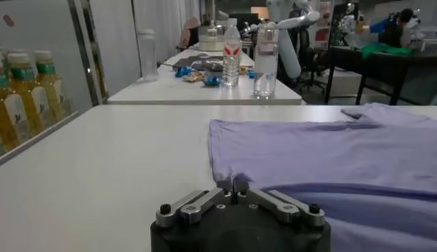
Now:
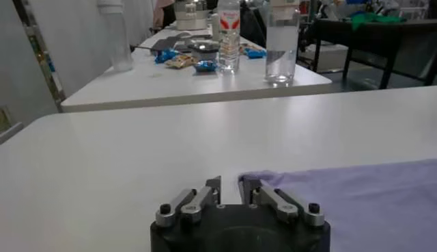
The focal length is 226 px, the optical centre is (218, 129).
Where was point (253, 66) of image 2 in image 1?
[249, 83]
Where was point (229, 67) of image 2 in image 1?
[230, 83]
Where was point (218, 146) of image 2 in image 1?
[203, 128]
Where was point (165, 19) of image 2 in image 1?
[191, 39]
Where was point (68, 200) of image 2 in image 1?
[115, 144]
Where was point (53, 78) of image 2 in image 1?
[103, 82]
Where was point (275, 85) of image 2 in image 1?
[258, 97]
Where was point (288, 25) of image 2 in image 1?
[270, 55]
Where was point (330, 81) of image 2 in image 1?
[300, 97]
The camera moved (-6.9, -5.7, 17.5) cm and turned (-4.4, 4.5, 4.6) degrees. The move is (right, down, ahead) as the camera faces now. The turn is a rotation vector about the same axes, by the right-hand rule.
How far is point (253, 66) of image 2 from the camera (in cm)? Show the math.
Same point in image 1: (249, 83)
Lens distortion: small
Without the rotation = (249, 83) rotated by (4.4, -4.5, -4.6) degrees = (227, 63)
Parallax in x = 227 - 253 = -26 px
Pixels from centre = 227 - 218 = 9 px
Depth = (focal length * move right - pixels from centre * move ahead) / parallax = (226 * (-6.9) - 9 * 17.5) / (-26) = (-1559.4 - 157.5) / (-26) = -1716.9 / (-26) = 66.0 cm
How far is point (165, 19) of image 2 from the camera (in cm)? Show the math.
Same point in image 1: (191, 39)
Lens distortion: small
Without the rotation = (191, 39) rotated by (4.4, -4.5, -4.6) degrees = (163, 20)
Parallax in x = 163 - 165 = -2 px, too small to triangulate
Estimated depth: about 388.4 cm
